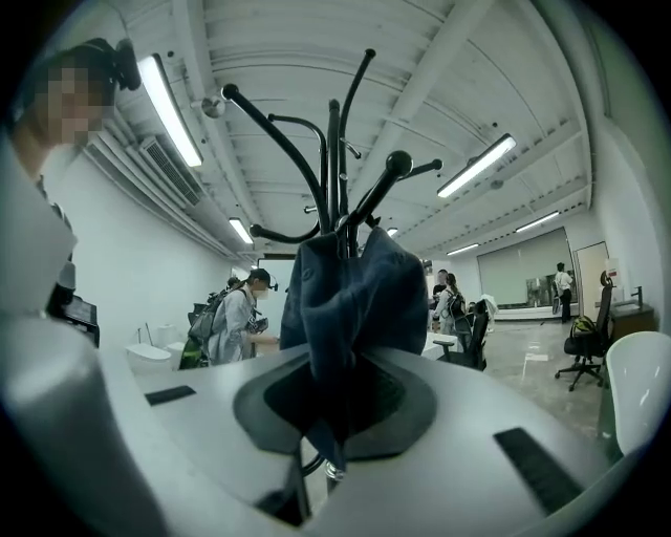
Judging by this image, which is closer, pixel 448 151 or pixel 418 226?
pixel 448 151

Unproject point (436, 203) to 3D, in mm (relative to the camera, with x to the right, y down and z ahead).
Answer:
(2000, -1189, 2706)

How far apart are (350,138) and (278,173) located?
1112 millimetres

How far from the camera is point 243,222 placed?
125.47 inches

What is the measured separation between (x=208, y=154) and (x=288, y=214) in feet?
6.143

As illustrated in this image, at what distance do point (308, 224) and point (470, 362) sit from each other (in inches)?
148.83

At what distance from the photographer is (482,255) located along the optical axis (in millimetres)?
4196

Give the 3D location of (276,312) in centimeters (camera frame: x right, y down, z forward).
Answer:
(-66.2, 53.6, 166.5)

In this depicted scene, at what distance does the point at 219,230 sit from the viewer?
3.440 metres

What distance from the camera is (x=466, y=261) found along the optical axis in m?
4.493

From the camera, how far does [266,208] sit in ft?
9.334

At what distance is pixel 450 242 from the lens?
4.298 m

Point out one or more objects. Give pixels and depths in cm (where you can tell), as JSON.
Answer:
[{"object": "coat rack", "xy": [337, 157], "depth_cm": 23.4}, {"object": "cap", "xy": [351, 298]}]

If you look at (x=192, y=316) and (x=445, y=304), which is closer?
(x=192, y=316)

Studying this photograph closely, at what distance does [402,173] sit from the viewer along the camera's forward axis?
0.392ft

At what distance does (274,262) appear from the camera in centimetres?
179.6

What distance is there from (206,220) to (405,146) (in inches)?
158.99

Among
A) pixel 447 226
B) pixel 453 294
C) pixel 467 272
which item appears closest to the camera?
pixel 453 294
